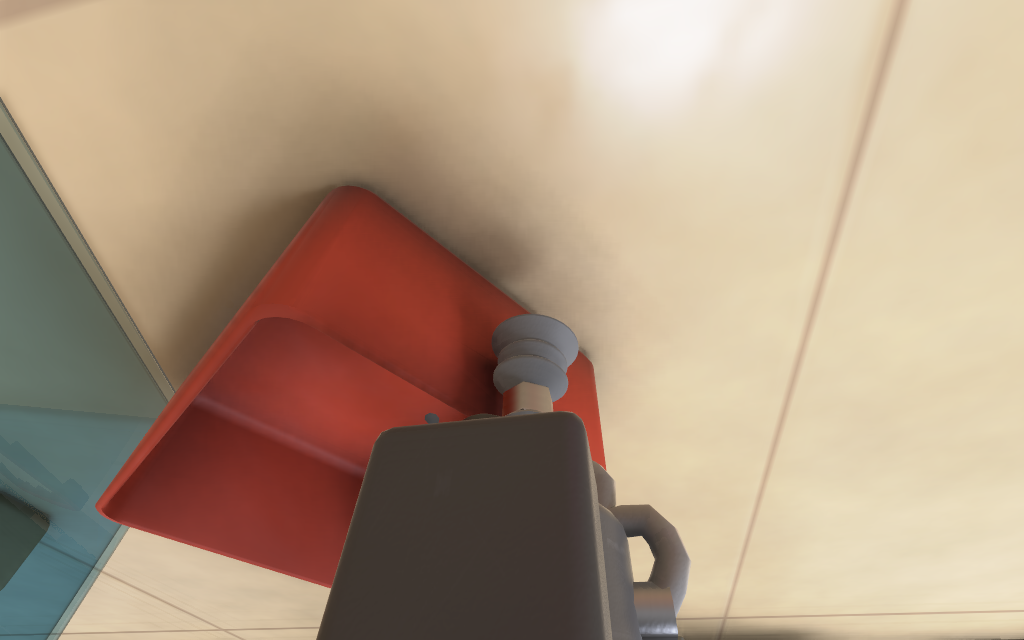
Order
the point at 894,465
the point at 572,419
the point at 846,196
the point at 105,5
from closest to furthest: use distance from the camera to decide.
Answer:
the point at 572,419, the point at 105,5, the point at 846,196, the point at 894,465

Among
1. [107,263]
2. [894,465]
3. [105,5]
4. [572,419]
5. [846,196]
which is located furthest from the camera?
[894,465]

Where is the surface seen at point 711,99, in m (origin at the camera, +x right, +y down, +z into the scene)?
(0.053, -0.058, 0.124)

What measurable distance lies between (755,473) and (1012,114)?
0.603 ft

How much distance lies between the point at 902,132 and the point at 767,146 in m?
0.04

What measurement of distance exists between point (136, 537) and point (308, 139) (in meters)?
0.36

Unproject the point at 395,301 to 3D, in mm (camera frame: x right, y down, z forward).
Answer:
(-30, -5, 122)

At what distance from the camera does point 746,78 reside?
4.73 inches

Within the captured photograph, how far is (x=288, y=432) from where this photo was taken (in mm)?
232

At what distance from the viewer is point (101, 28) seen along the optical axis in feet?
0.39

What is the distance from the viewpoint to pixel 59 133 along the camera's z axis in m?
0.14

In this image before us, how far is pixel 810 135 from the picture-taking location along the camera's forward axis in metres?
0.13

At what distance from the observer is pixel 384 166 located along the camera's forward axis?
140mm

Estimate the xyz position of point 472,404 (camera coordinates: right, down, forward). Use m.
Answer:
(-0.010, 0.022, 0.123)

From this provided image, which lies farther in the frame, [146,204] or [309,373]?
[309,373]

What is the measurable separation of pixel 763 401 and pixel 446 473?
0.19m

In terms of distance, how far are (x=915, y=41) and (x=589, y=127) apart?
0.08m

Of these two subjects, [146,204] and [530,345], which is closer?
[530,345]

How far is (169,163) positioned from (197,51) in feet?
0.12

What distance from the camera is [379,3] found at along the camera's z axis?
0.368 ft

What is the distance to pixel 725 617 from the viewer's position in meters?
0.41

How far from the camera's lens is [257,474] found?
216 mm

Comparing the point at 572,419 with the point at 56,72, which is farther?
the point at 56,72
